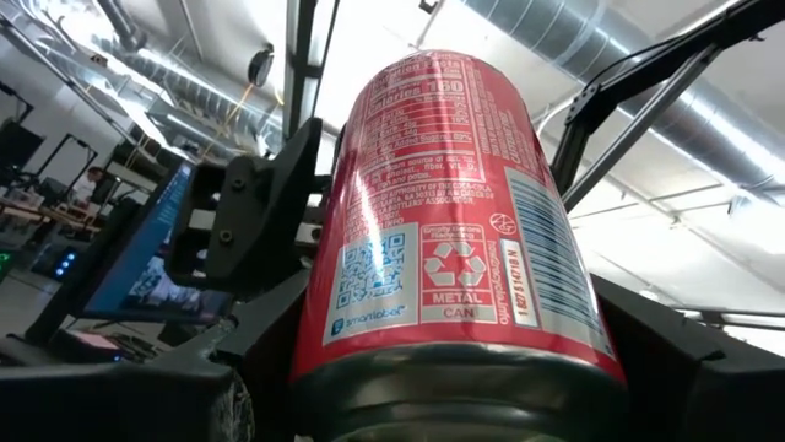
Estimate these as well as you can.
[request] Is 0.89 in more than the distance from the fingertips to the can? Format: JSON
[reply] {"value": false}
